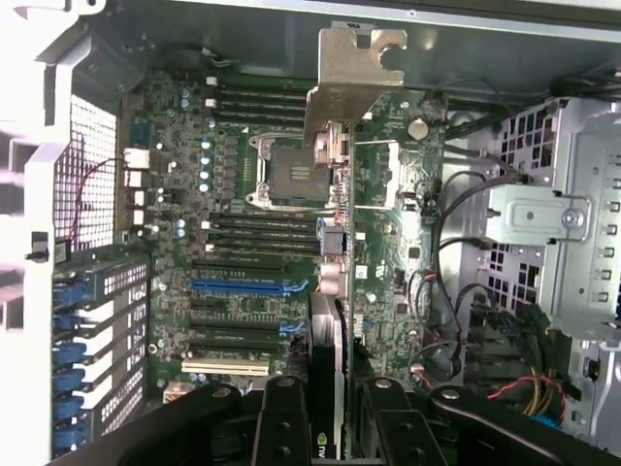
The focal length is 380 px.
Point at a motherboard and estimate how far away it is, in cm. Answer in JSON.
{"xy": [253, 225], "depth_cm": 37.8}
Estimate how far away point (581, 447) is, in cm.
7.8
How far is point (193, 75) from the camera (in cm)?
36.5
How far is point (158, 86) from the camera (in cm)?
36.6
